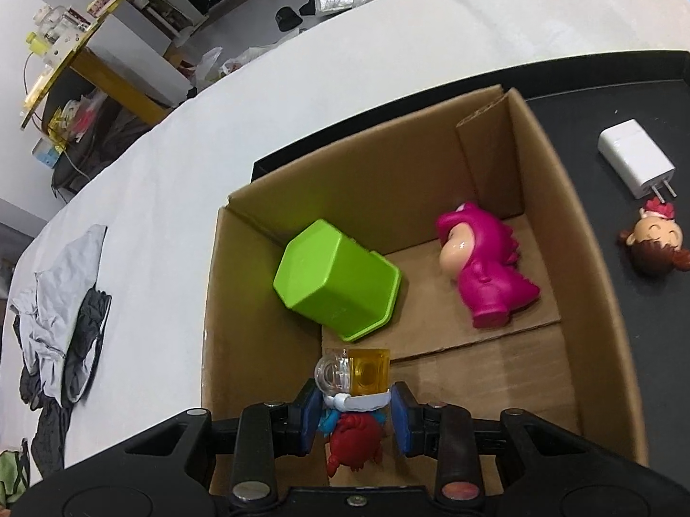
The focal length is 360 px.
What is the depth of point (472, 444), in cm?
7.4
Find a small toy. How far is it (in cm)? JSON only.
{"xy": [354, 432], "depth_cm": 12.9}
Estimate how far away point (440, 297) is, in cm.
19.5
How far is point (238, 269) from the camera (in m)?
0.169
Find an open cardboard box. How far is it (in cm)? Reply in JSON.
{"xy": [581, 255], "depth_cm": 10.2}
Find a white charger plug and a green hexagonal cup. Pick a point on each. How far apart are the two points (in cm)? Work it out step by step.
White charger plug: at (636, 160), depth ~ 15.8 cm
Green hexagonal cup: at (337, 279), depth ~ 16.8 cm
Gap across the image ~ 19.9 cm
Depth gap = 16.8 - 15.8 = 1.0 cm
Total distance = sqrt(gap across the image**2 + depth gap**2) = sqrt(19.9**2 + 1.0**2) = 19.9 cm
